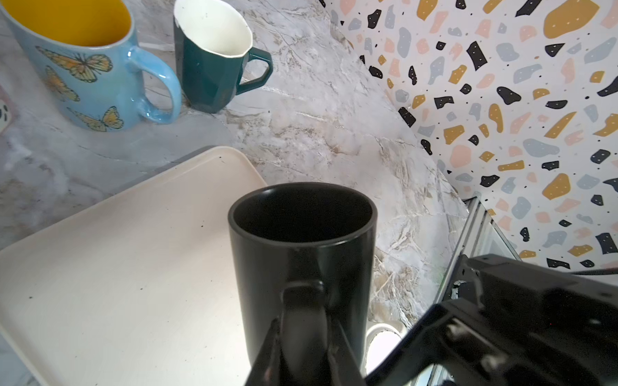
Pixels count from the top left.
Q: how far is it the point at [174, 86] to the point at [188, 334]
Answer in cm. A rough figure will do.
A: 24 cm
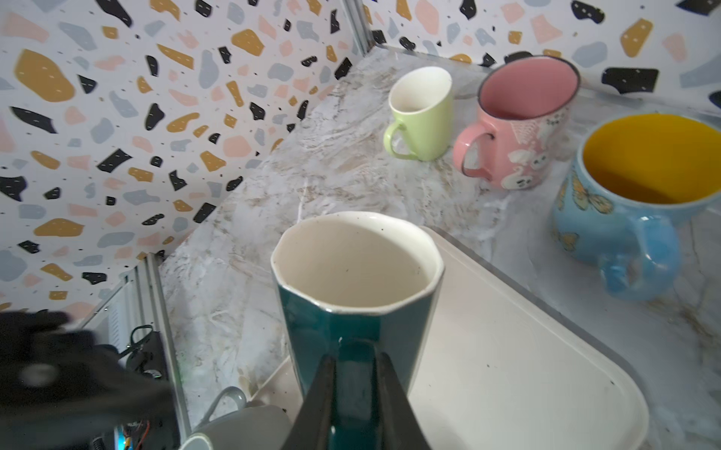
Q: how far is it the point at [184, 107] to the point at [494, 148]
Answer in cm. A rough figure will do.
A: 57 cm
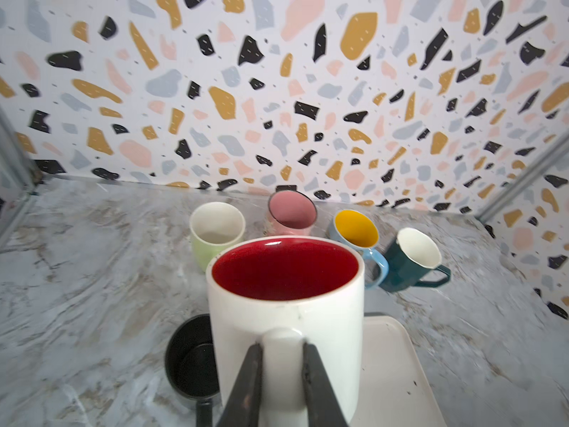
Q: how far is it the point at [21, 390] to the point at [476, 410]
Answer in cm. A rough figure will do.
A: 64 cm
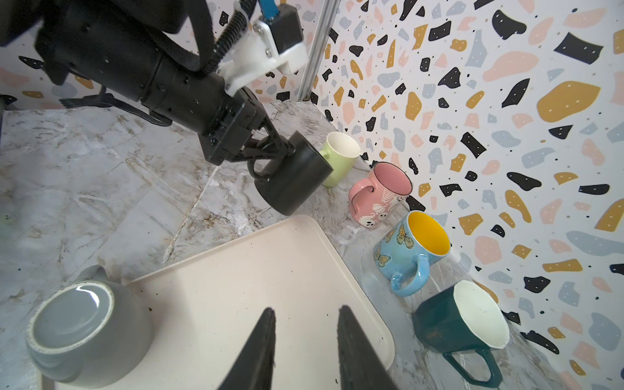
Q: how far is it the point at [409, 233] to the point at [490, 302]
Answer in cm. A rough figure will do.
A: 15 cm
